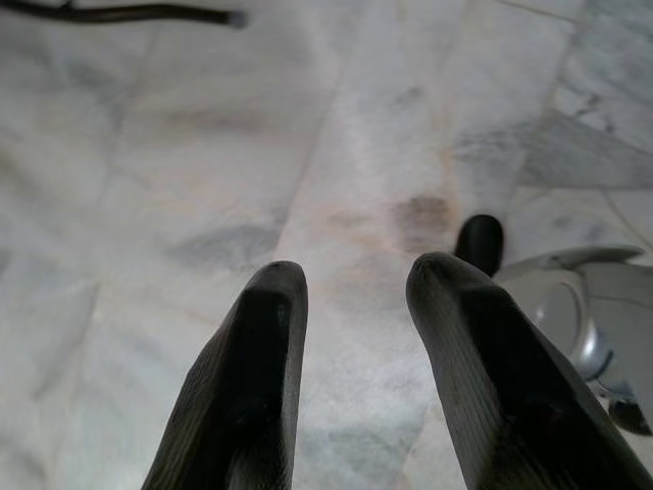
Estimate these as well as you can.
I need to know: is the spot at x=541, y=140 over 90 centimeters from the camera? Return a boolean. False
Compute the depth of the spot at x=364, y=75 in camera coordinates. 67.6 centimeters.
Need depth of the spot at x=373, y=115 from the camera. 67.2 centimeters.
Find the depth of the spot at x=428, y=430. 66.1 centimeters.
